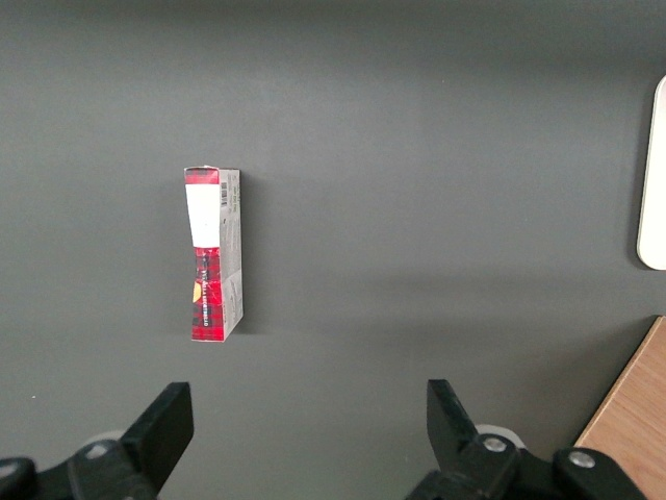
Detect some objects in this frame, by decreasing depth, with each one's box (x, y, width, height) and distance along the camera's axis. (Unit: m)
1. brown wooden board: [575, 317, 91, 183]; 0.515 m
2. red and white box: [184, 166, 60, 176]; 0.435 m

